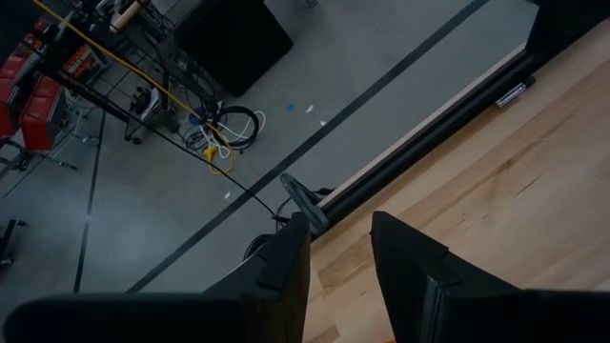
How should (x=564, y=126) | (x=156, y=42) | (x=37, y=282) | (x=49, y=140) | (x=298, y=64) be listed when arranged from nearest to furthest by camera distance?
(x=564, y=126) < (x=298, y=64) < (x=156, y=42) < (x=37, y=282) < (x=49, y=140)

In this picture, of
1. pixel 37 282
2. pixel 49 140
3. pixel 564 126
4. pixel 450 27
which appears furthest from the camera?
pixel 49 140

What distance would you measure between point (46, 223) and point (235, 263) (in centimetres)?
311.5

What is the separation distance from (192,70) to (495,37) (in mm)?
2090

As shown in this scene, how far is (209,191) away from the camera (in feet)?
6.780

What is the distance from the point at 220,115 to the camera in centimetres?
226.2

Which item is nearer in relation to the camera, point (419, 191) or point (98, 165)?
point (419, 191)

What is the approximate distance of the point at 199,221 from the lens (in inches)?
78.05

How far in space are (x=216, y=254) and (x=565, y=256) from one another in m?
1.709

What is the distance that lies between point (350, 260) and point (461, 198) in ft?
0.437

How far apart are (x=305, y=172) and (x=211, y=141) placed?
0.994 m

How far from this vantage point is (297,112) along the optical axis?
1929 mm

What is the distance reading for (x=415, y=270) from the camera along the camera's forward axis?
0.227 feet

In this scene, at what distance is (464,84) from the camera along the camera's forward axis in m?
1.366

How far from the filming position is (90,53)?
10.251ft

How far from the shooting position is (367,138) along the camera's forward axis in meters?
1.532

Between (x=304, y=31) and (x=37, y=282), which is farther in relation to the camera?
(x=37, y=282)

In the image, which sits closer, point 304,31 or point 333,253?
point 333,253

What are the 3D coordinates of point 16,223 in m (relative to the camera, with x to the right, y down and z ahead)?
(-3.658, 0.621, 3.846)

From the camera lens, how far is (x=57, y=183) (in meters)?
3.817

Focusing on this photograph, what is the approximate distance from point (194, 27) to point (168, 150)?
1.118 metres

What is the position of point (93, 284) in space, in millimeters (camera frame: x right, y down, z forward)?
(-1623, 840, 2324)

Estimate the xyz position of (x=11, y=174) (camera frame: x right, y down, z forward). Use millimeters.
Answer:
(-4282, 10, 4430)
